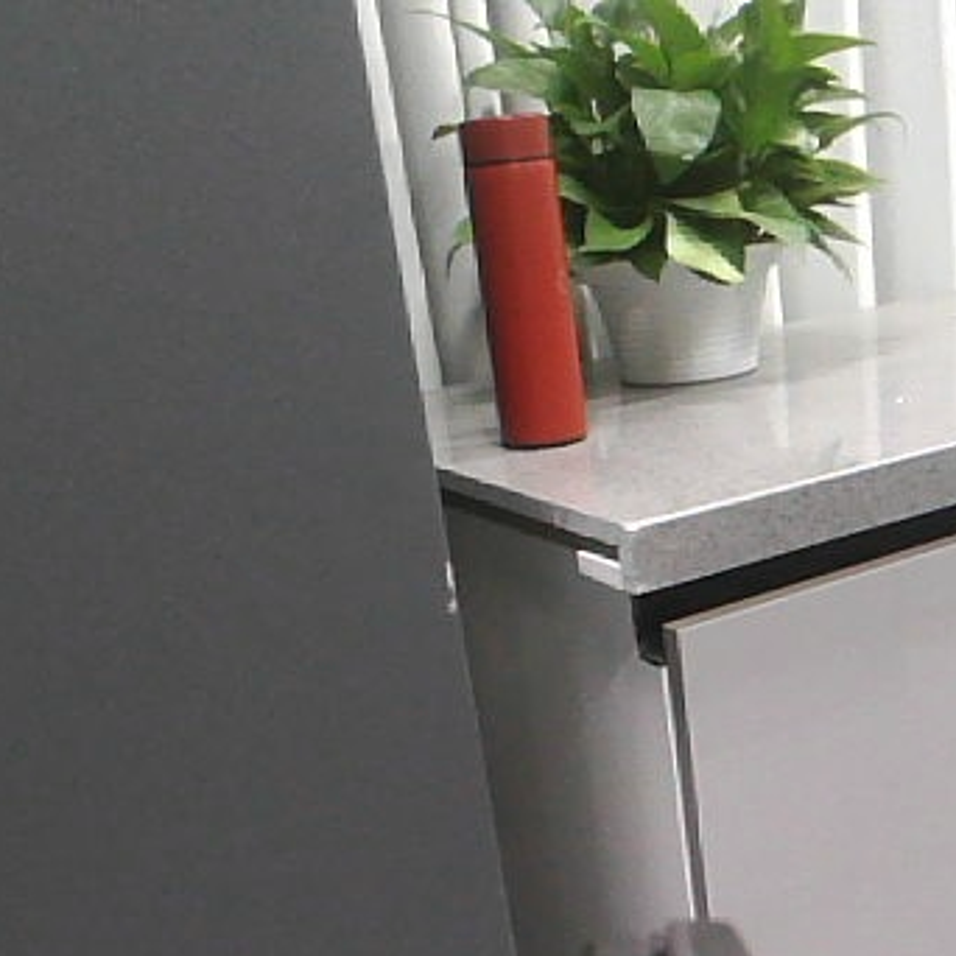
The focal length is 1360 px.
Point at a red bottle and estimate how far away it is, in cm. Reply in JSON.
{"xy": [526, 283], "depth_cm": 99.2}
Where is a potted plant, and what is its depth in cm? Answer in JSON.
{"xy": [669, 169], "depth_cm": 109.3}
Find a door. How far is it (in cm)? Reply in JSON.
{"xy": [65, 700], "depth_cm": 56.3}
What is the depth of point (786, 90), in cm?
112.1
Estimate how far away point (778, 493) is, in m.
0.836
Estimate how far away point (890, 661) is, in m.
0.931
